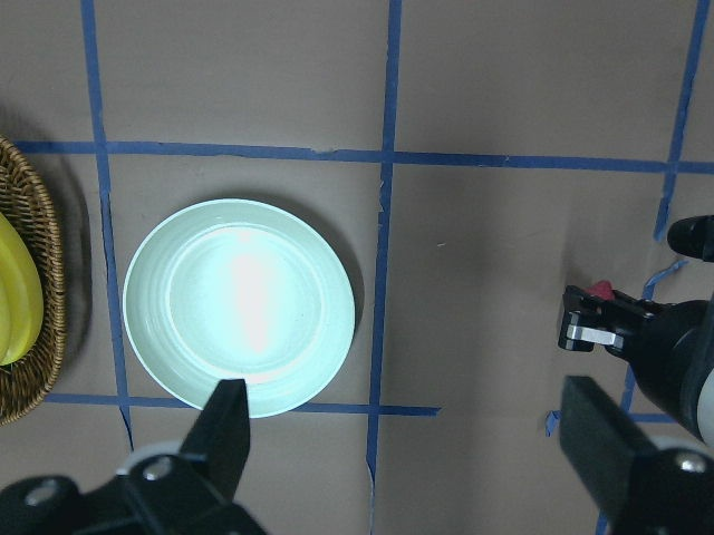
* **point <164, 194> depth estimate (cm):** 44
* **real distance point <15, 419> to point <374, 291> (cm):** 34
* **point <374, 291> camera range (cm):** 47
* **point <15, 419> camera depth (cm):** 46
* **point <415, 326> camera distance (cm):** 48
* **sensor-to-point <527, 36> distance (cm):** 41
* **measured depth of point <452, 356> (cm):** 48
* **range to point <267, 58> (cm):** 41
